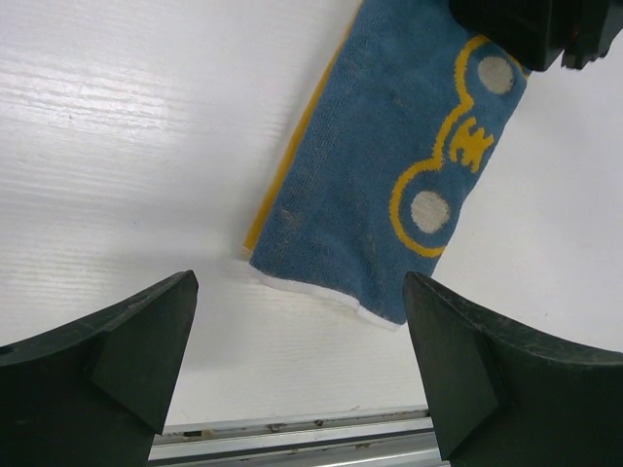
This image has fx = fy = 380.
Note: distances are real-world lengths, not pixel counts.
* **pixel (463, 253) ↔ pixel (181, 298) distance:** 8.8 inches.
* **pixel (58, 175)–pixel (568, 246) distance:** 14.9 inches.
* **sensor-to-pixel (133, 104) distance:** 7.7 inches.
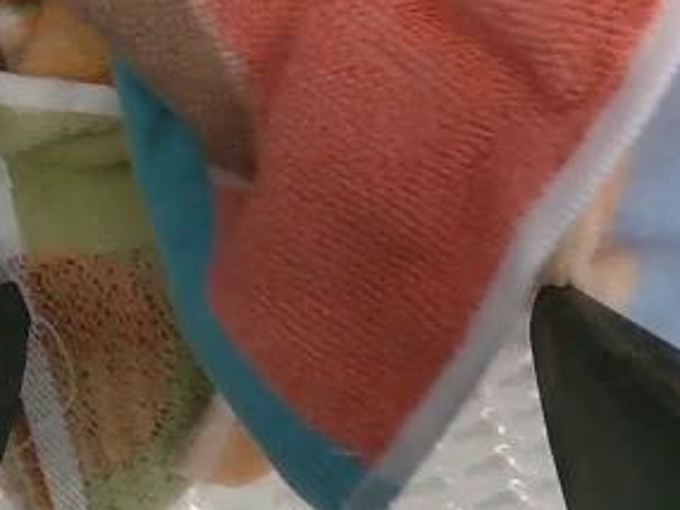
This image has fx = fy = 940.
* **pixel (554, 41) ↔ pixel (514, 187) distance:** 0.8 inches.
* **pixel (607, 29)–pixel (557, 194) distance:** 0.9 inches.
* **sensor-to-pixel (554, 41) distance:** 4.7 inches.
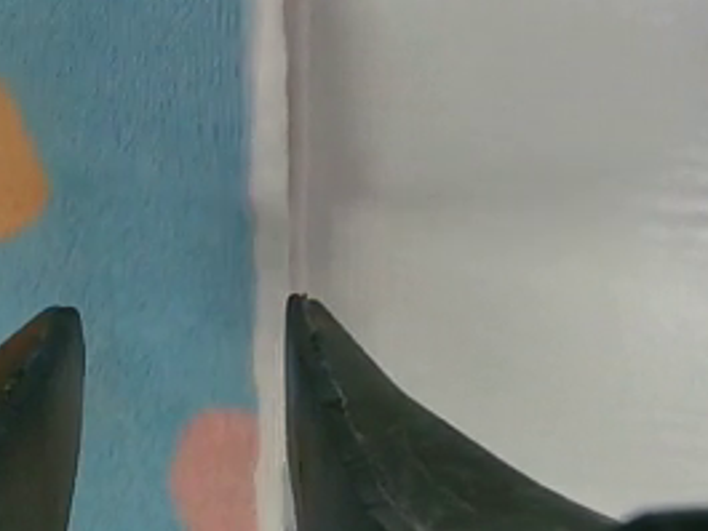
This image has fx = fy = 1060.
* **pixel (126, 396) ↔ pixel (455, 46) distance:** 3.5 inches.
* **pixel (116, 510)–pixel (543, 62) distance:** 4.7 inches.
* **sensor-to-pixel (225, 348) distance:** 7.4 inches.
